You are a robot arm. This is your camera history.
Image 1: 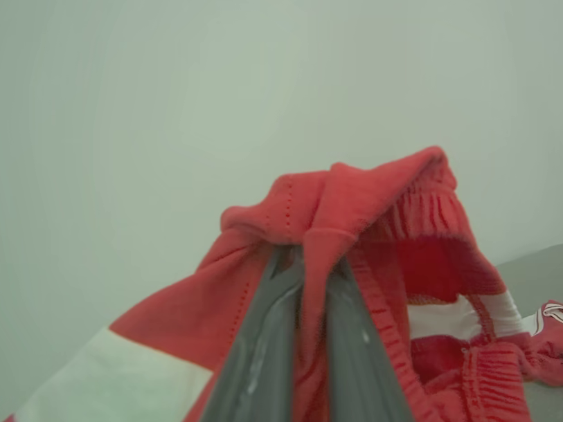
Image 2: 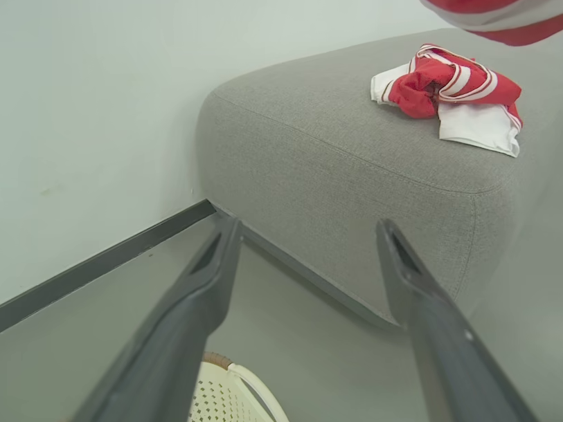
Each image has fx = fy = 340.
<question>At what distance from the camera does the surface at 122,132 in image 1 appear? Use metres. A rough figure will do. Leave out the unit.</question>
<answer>0.51</answer>
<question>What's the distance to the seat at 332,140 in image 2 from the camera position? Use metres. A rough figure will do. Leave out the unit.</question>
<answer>0.45</answer>
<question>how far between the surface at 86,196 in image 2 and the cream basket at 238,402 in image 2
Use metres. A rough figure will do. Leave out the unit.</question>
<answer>0.44</answer>
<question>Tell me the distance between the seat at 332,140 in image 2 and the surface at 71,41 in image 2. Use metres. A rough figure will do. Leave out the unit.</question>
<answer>0.40</answer>
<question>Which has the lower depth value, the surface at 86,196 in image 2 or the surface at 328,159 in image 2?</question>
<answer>surface at 328,159 in image 2</answer>
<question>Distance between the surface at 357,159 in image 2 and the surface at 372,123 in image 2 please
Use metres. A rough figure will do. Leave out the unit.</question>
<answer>0.07</answer>
